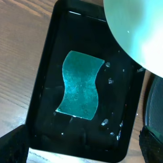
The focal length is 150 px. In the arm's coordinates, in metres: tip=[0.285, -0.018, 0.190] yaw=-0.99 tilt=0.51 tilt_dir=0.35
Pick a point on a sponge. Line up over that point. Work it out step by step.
Sponge: at (81, 85)
Going straight down, the gripper lands at: (71, 102)
Gap right in the picture ≈ 0.019 m
Gap up in the picture ≈ 0.035 m
Picture right, in the arm's axes = (cos(yaw), sin(yaw)) = (cos(-0.99), sin(-0.99)) = (0.549, -0.836)
Picture up, in the arm's axes = (-sin(yaw), cos(yaw)) = (0.836, 0.549)
Move = gap right · picture right + gap up · picture up = 0.019 · (0.549, -0.836) + 0.035 · (0.836, 0.549) = (0.040, 0.003) m
Target = tip + move = (0.285, -0.018) + (0.040, 0.003) = (0.325, -0.015) m
Length of the move = √(0.040² + 0.003²) = 0.040 m
Lined up before moving (within 0.02 m)? 0.040 ≥ 0.02, so no
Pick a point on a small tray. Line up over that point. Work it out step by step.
Small tray: at (40, 81)
Going straight down, the gripper lands at: (71, 102)
Gap right in the picture ≈ -0.058 m
Gap up in the picture ≈ 0.041 m
Picture right, in the arm's axes = (cos(yaw), sin(yaw)) = (cos(-0.99), sin(-0.99)) = (0.549, -0.836)
Picture up, in the arm's axes = (-sin(yaw), cos(yaw)) = (0.836, 0.549)
Move = gap right · picture right + gap up · picture up = -0.058 · (0.549, -0.836) + 0.041 · (0.836, 0.549) = (0.002, 0.071) m
Target = tip + move = (0.285, -0.018) + (0.002, 0.071) = (0.287, 0.053) m
Length of the move = √(0.002² + 0.071²) = 0.071 m
Lined up before moving (within 0.02 m)? 0.071 ≥ 0.02, so no
